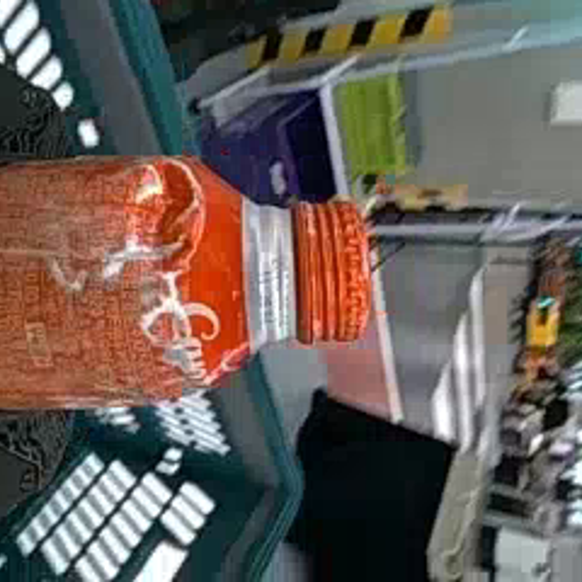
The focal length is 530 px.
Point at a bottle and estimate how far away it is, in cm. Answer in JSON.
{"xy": [86, 282], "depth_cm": 12.6}
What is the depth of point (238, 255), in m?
0.136
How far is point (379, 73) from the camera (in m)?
1.618
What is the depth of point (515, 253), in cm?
673.6
